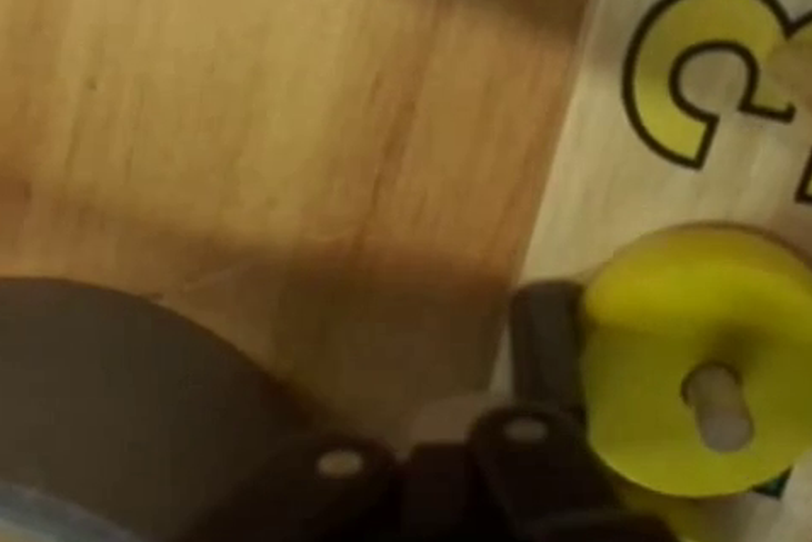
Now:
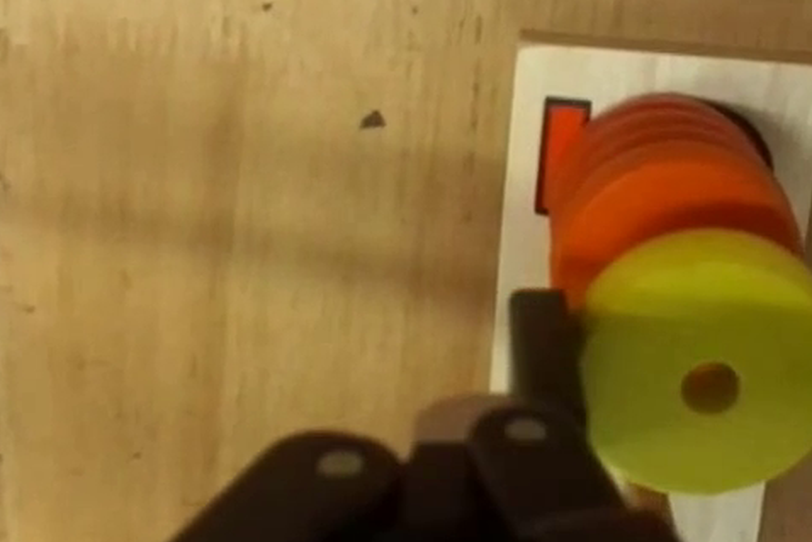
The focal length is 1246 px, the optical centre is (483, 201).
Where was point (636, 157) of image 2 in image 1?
moved
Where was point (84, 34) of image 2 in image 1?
out of view
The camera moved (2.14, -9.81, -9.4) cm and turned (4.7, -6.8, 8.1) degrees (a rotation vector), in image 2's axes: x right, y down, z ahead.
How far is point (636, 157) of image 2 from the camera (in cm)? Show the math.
In image 1: it moved, so can't triangulate
Depth by eye: about 19.3 cm
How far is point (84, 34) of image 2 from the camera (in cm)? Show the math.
In image 1: out of view, so can't triangulate
Depth by eye: about 22.7 cm
